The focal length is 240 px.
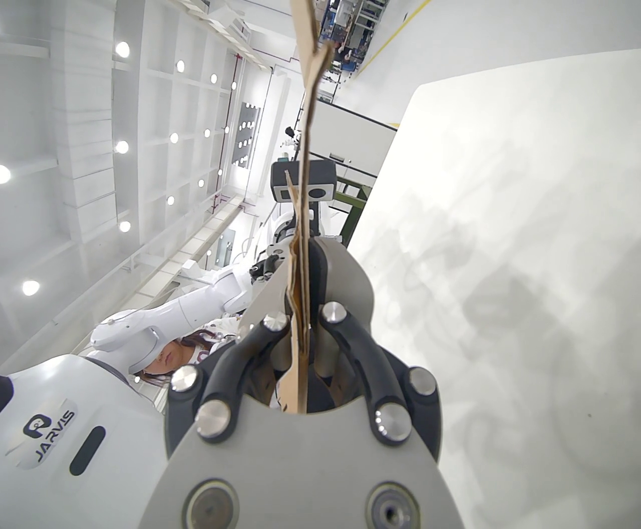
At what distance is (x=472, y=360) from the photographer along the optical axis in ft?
0.707

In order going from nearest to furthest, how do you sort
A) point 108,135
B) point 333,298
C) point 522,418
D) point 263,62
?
point 333,298 → point 522,418 → point 108,135 → point 263,62

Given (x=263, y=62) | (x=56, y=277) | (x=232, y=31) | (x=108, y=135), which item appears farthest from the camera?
(x=263, y=62)

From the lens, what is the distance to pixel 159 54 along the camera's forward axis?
4.279 m

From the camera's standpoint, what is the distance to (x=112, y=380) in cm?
40.7

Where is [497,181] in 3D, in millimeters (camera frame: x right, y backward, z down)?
(189, -243, -70)

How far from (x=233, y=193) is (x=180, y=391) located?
7.080 m

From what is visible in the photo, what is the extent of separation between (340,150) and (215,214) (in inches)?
231.14

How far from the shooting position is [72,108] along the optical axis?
3.376m

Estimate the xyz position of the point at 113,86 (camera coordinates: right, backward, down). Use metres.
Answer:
(-3.626, -3.987, -2.874)

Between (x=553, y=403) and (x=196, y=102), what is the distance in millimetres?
7016

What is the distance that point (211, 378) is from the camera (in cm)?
6.6

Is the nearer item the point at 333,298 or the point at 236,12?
the point at 333,298

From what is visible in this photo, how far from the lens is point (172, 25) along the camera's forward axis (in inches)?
165.44

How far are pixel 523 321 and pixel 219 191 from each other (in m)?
7.195

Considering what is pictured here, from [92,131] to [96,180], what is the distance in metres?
0.816

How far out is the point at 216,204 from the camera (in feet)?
22.001

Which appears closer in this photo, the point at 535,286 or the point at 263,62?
the point at 535,286

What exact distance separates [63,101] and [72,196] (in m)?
1.468

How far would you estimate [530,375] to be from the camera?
16.3 centimetres

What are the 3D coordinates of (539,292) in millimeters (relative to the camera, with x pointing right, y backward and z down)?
(172, -175, 34)

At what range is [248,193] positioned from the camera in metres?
6.318

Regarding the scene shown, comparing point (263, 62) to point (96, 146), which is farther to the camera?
point (263, 62)
